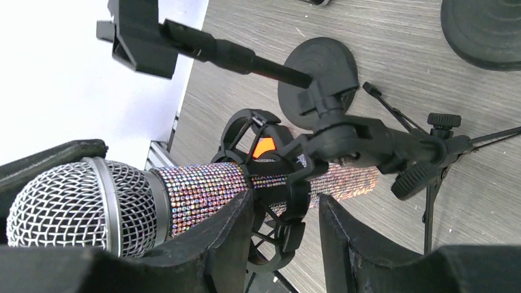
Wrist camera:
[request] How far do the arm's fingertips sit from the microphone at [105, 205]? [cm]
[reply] approx. 7.8 cm
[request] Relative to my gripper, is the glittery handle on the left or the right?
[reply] left
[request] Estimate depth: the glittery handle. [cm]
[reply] approx. 13.5 cm
